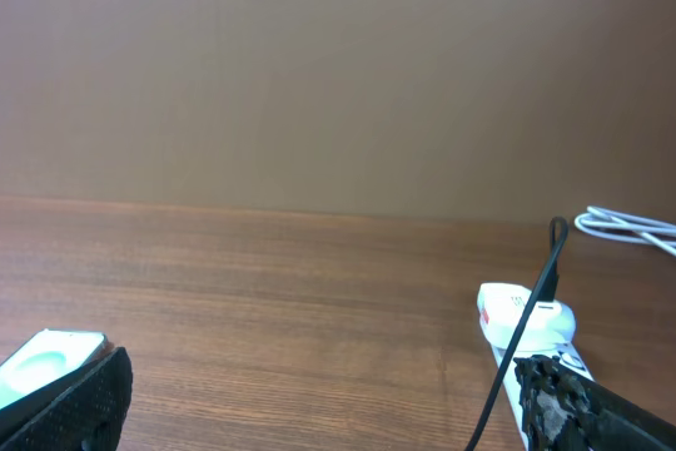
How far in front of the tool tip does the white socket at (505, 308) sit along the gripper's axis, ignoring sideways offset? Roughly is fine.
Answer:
about 208 mm
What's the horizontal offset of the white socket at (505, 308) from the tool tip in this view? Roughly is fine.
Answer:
right: 147 mm
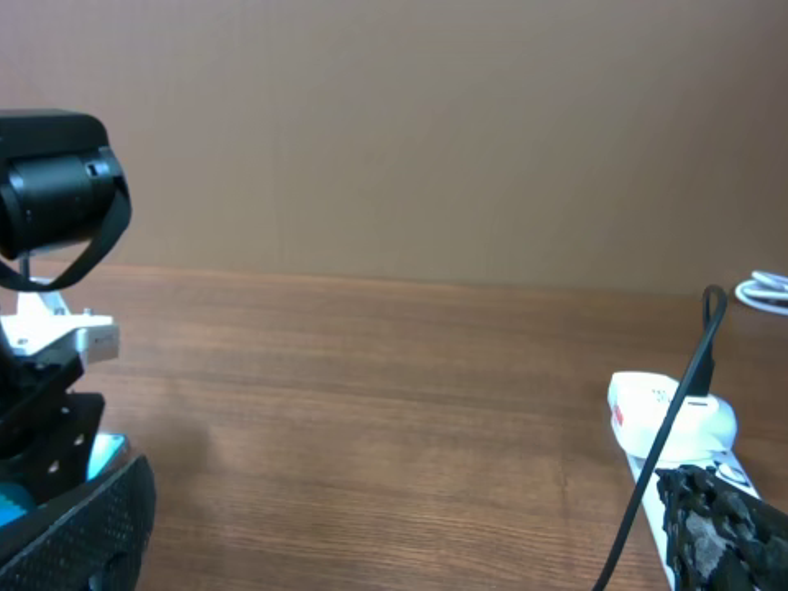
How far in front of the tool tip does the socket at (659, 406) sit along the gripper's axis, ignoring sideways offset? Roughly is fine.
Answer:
about 204 mm
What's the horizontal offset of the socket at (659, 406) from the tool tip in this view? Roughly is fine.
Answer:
right: 155 mm
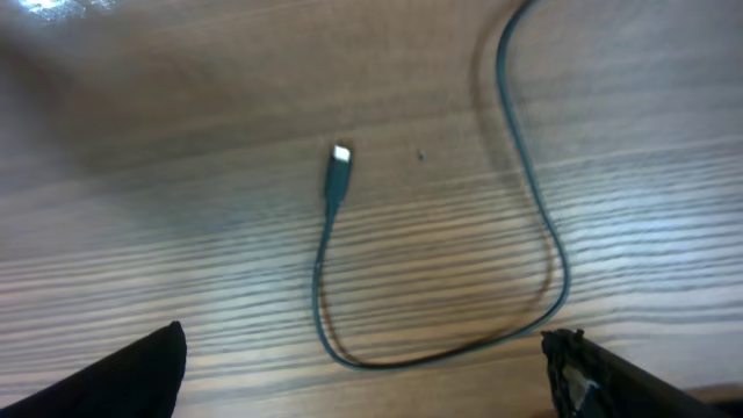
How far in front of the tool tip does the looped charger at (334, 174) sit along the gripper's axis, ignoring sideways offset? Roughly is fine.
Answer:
about 119 mm
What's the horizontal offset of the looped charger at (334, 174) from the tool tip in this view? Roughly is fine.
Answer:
left: 18 mm
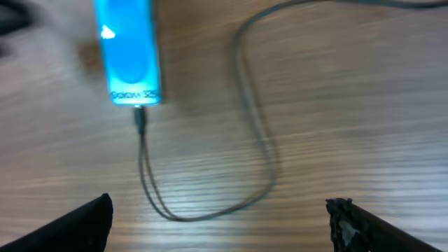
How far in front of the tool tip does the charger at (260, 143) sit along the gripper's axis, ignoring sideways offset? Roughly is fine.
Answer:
about 151 mm
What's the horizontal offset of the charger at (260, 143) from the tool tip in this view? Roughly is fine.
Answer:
right: 43 mm
